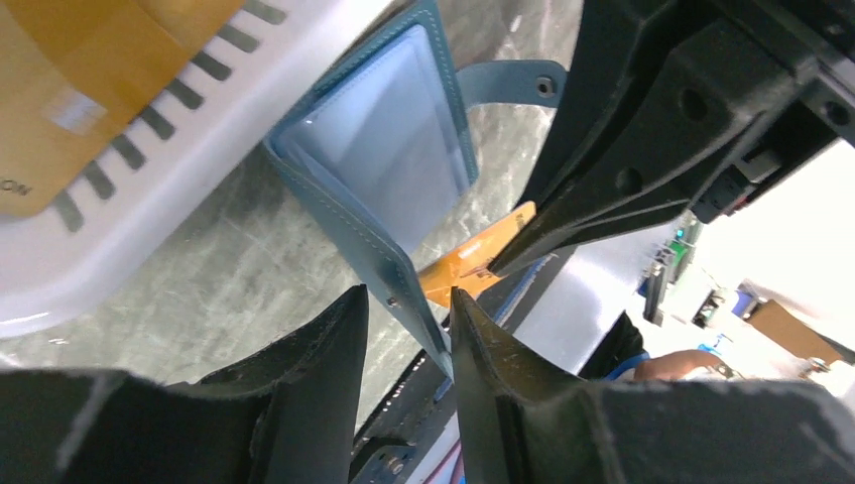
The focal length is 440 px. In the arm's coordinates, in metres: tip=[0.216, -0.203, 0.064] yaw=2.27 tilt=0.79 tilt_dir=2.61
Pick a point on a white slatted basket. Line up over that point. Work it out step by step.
White slatted basket: at (73, 249)
Where the gripper would land: (316, 224)
Error right in the picture: about -0.076 m
Error up in the picture: about 0.048 m, ignoring height (the point only appears below the landing spot because of the viewpoint)
Picture right, in the arm's axes = (cos(yaw), sin(yaw)) = (cos(2.27), sin(2.27)) = (-0.644, 0.765)
Picture up, in the arm's axes = (-sin(yaw), cos(yaw)) = (-0.765, -0.644)
Move = error right * picture right + error up * picture up = -0.076 * (-0.644, 0.765) + 0.048 * (-0.765, -0.644) = (0.012, -0.089) m
Goal = tip + move = (0.216, -0.203) + (0.012, -0.089) = (0.228, -0.292) m
Distance to move = sqrt(0.012^2 + (-0.089)^2) = 0.090 m
Lined up before moving (within 0.02 m)? 0.090 >= 0.02, so no
